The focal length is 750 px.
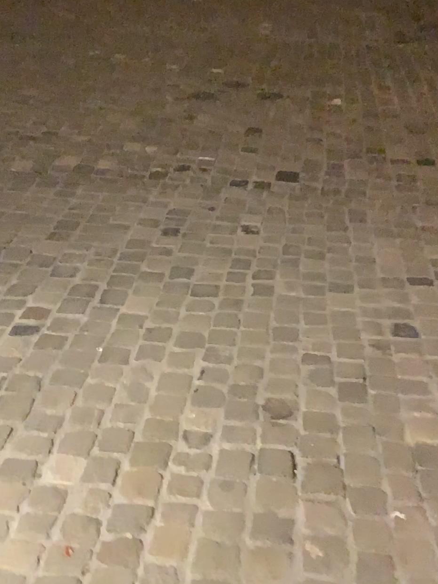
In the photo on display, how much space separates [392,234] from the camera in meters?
3.08

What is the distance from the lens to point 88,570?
1.60 m

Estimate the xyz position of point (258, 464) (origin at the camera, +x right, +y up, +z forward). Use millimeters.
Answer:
(99, -431, 1897)

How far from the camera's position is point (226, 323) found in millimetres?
2462

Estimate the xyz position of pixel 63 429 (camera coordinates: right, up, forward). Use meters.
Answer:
(-0.41, -0.36, 1.99)

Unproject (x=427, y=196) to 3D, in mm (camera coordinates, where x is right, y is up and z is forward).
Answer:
(963, 443, 3434)

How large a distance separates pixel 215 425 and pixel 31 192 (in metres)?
1.76

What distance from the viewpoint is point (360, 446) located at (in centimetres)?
196

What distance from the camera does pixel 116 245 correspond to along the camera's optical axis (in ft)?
9.59

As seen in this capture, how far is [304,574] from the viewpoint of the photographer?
63.6 inches

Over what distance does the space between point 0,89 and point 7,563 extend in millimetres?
3582

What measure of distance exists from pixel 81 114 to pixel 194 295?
2.04 metres

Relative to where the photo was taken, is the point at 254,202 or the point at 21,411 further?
the point at 254,202

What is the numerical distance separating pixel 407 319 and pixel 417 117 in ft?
7.10

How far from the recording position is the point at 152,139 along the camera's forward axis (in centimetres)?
395

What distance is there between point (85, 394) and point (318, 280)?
1.00 m

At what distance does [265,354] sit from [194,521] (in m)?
0.69

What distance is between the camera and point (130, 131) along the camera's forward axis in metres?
4.03

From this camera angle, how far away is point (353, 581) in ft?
5.26
